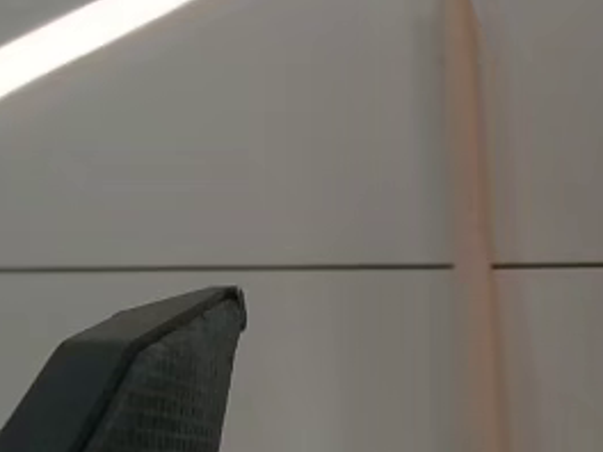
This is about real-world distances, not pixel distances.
how far is it the spot at pixel (451,336) to the spot at pixel (471,195)
=> 3.1 centimetres
How much distance separates the camera from the spot at pixel (142,261)?
=> 19.1 centimetres
Estimate the camera's range to the spot at pixel (1,437).
=> 7.1 centimetres
Which one is closer up, the spot at pixel (471,195) or the spot at pixel (74,405)?
=> the spot at pixel (74,405)
Tell me the distance between the camera and the spot at pixel (451,336).
=> 17.2 centimetres
Where along the depth axis is the spot at pixel (131,405), counting from the camera?
=> 7.5 centimetres
